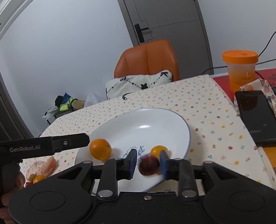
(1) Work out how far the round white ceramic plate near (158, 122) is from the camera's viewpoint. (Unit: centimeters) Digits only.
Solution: 28.0
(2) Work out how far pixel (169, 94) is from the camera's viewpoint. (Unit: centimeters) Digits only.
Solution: 42.1
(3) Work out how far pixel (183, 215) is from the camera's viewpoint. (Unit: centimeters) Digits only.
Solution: 4.1
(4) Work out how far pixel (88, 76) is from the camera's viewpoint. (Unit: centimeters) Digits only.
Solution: 179.8
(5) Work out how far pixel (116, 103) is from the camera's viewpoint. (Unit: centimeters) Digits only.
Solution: 51.4
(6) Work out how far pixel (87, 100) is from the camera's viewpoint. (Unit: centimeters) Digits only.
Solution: 169.7
